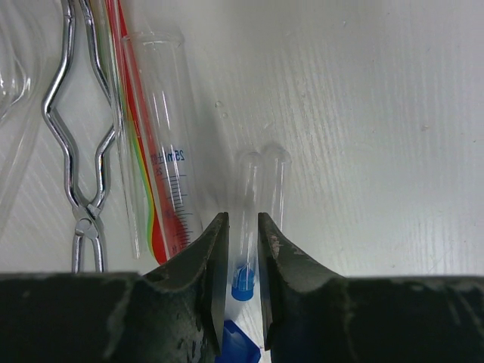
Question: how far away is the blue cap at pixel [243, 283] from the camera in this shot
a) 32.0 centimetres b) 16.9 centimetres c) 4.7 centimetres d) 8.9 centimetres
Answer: b

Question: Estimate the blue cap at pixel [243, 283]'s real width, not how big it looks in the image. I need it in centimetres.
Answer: 1.2 centimetres

